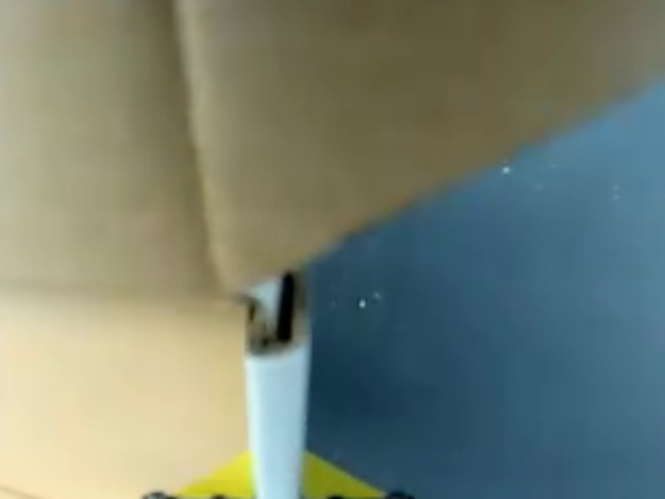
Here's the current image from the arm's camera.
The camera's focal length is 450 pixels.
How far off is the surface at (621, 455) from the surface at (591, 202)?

about 119 mm

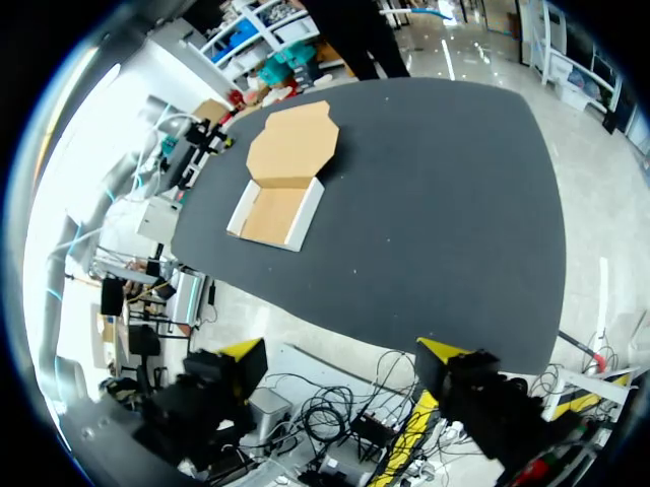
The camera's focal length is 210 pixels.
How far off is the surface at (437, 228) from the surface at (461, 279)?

about 89 mm

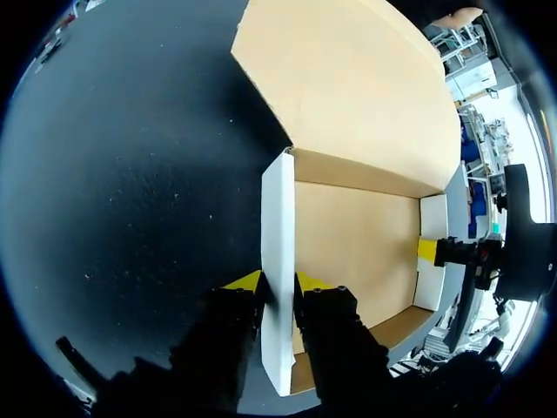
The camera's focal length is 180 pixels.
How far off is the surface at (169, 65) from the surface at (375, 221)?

about 218 mm

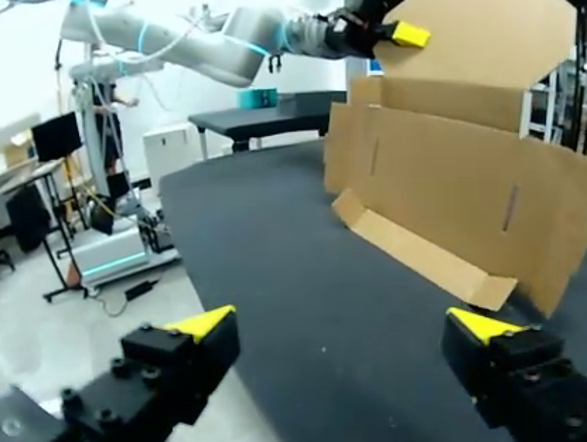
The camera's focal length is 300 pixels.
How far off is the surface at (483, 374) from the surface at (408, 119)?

about 295 mm

